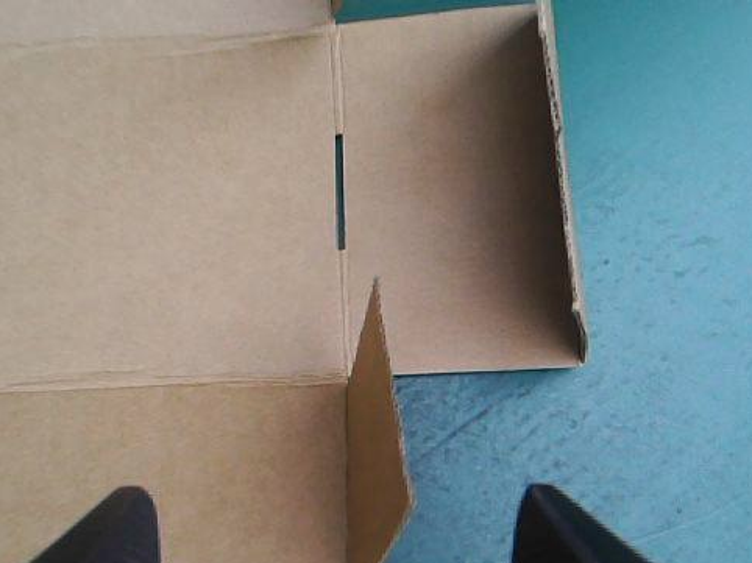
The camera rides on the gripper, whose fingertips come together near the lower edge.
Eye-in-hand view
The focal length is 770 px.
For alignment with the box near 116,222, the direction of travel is left.
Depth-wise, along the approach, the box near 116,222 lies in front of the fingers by 25 centimetres.
